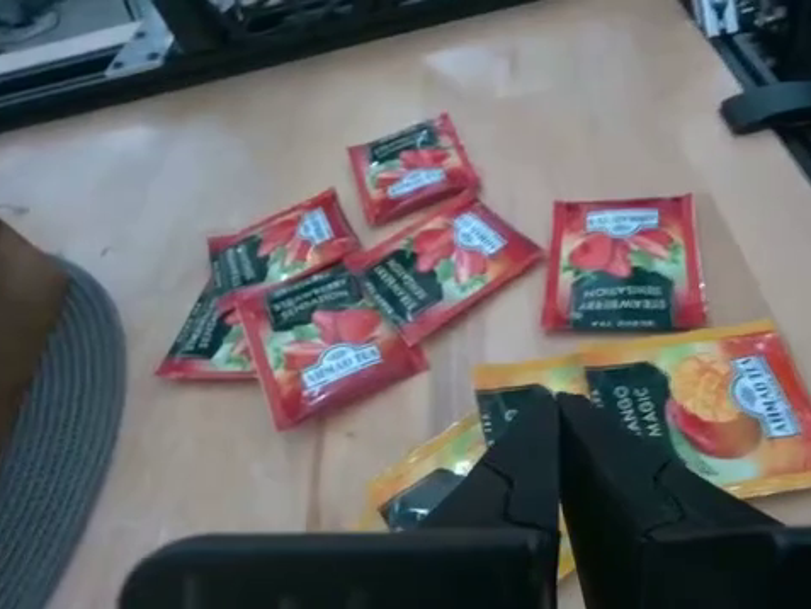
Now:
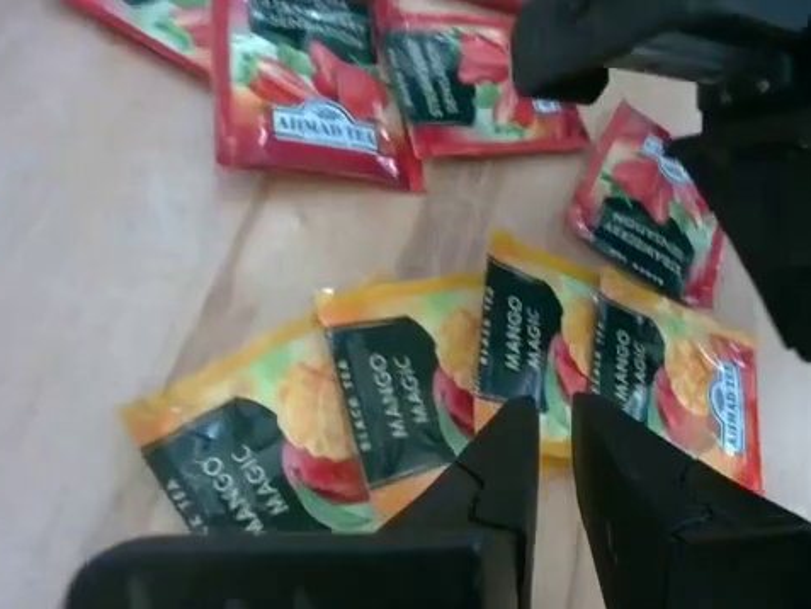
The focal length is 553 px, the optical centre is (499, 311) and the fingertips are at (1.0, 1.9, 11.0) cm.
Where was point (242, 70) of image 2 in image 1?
[275, 360]
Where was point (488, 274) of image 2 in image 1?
[480, 405]
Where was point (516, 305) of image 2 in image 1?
[513, 415]
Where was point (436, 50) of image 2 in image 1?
[396, 262]
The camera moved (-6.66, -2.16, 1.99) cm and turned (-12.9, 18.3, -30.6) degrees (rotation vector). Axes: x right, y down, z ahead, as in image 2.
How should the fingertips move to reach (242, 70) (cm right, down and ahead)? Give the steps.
Same point in image 1: (275, 360)
Lens distortion: small
With the camera's turn undone = (275, 360) rotated by (12.9, -18.3, 30.6) degrees = (71, 30)
Shift in x = 71 − 242 = -171 px
Pixels from centre = 71 − 499 = -428 px
Depth = (focal length × move right − pixels from centre × move ahead) ÷ shift = (553 × (-6.66) − (-428) × 1.99) ÷ (-171) = (-3682.98 − (-851.72)) ÷ (-171) = -2831.26 ÷ (-171) = 16.6 cm
Right of the camera ≈ -7.8 cm
Down from the camera ≈ -7.3 cm
Offset = (right, down, depth) − fingertips = (-7.8, -7.3, 16.6) − (1.0, 1.9, 11.0) = (-8.8, -9.2, 5.6) cm
If I closed now, would that point be between the fingertips? no
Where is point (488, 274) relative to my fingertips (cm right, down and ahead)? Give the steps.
Same point in image 1: (480, 405)
Lens distortion: small
With the camera's turn undone = (480, 405) rotated by (12.9, -18.3, 30.6) degrees = (288, 214)
Shift in x = 288 − 488 = -200 px
Pixels from centre = 288 − 499 = -211 px
Depth = (focal length × move right − pixels from centre × move ahead) ÷ shift = (553 × (-6.66) − (-211) × 1.99) ÷ (-200) = (-3682.98 − (-419.89)) ÷ (-200) = -3263.09 ÷ (-200) = 16.3 cm
Right of the camera = (x − centre x) × depth ÷ focal length = (488 − 499) × 16.3 ÷ 553 = -0.3 cm
Down from the camera = (y − centre y) × depth ÷ focal length = (274 − 311) × 16.3 ÷ 553 = -1.1 cm
Offset = (right, down, depth) − fingertips = (-0.3, -1.1, 16.3) − (1.0, 1.9, 11.0) = (-1.3, -3.0, 5.3) cm
If I closed now, would that point be between the fingertips? no
